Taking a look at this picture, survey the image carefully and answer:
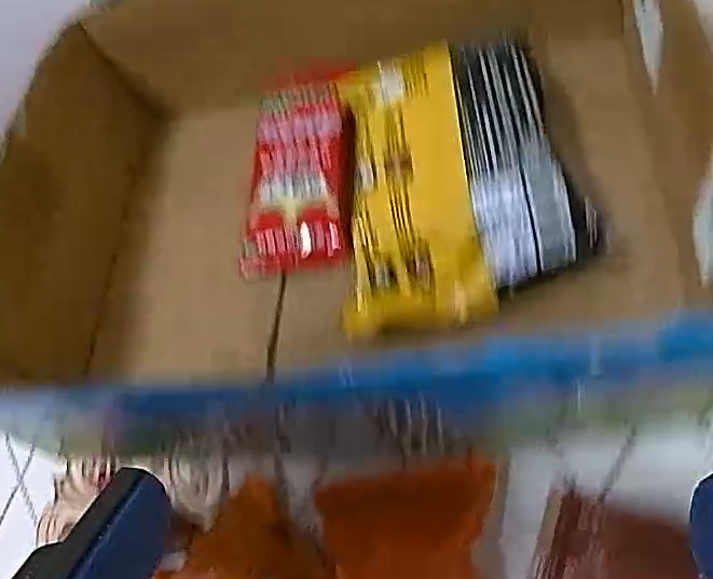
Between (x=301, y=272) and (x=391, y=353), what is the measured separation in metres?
0.067

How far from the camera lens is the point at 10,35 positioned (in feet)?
4.349

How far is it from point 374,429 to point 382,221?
0.339 feet

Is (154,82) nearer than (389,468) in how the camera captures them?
No

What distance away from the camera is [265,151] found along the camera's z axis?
0.357m

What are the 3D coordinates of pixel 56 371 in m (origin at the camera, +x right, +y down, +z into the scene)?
(-0.153, 0.041, 0.313)

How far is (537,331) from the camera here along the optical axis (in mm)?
284

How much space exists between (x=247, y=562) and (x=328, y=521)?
1.87 inches

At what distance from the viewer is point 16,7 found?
4.083ft

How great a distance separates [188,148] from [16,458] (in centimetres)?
23.9

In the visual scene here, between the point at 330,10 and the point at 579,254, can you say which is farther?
the point at 330,10

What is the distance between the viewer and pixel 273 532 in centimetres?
28.8

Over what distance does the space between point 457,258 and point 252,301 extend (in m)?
0.110

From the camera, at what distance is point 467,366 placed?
0.603ft

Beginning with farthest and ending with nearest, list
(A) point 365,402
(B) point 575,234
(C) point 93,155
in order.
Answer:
(C) point 93,155
(B) point 575,234
(A) point 365,402

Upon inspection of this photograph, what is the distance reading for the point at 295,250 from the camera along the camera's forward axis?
1.063 ft

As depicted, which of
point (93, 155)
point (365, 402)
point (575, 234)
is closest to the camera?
point (365, 402)

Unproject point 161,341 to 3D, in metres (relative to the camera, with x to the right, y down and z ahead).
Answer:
(-0.104, 0.027, 0.344)

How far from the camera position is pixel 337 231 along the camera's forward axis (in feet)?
1.046

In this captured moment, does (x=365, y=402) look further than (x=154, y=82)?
No

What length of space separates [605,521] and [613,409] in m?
0.053

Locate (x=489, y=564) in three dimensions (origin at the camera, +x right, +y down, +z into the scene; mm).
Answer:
(52, 112, 251)

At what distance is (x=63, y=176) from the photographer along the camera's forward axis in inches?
13.22
